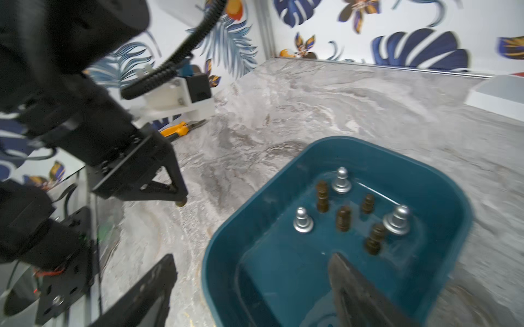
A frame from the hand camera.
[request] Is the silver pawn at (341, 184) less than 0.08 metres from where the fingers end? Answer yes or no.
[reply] No
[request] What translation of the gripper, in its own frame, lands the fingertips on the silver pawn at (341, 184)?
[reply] Right: 0.123 metres, then down: 0.058 metres, then forward: 0.158 metres
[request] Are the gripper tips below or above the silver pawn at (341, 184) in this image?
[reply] Below
